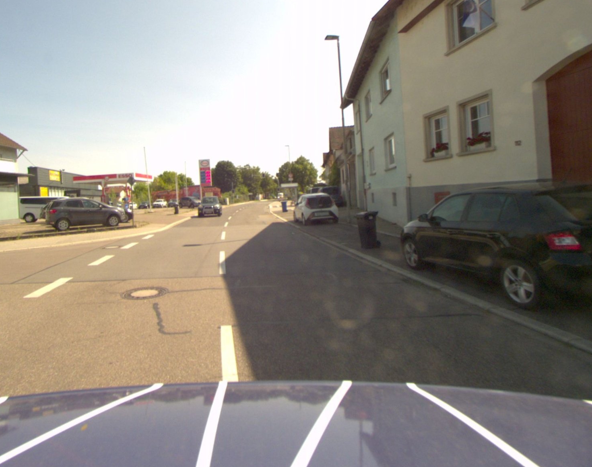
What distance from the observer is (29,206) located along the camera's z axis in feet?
78.6

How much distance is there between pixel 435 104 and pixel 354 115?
14.4m

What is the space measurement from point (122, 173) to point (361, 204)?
29.4 metres

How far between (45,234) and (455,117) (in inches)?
686

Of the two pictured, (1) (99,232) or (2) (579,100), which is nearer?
(2) (579,100)

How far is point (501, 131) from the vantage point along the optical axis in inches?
362

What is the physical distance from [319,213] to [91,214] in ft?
37.5

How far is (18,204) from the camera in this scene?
23.0m

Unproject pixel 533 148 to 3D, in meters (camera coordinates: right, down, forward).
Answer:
(4.68, -1.79, 8.51)

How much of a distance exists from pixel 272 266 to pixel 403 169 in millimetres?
6803

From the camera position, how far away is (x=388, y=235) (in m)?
13.4

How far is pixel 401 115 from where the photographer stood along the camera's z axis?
1312cm

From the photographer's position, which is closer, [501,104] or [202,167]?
[501,104]

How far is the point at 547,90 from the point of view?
8.32 meters

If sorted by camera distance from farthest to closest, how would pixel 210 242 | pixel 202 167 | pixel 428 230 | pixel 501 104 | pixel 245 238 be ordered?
pixel 202 167 > pixel 245 238 > pixel 210 242 > pixel 501 104 > pixel 428 230

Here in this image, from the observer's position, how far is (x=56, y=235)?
15.8 metres

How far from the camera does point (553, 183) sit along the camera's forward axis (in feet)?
28.1

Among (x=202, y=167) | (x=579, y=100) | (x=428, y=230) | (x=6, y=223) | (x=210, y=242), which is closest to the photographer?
(x=428, y=230)

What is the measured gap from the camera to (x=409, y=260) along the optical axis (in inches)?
296

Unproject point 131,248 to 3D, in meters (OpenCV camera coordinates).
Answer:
(-5.75, 0.55, 11.86)

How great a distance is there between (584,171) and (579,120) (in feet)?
3.15

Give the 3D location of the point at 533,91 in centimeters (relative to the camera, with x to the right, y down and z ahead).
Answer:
(463, -293, 832)

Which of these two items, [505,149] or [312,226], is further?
[312,226]
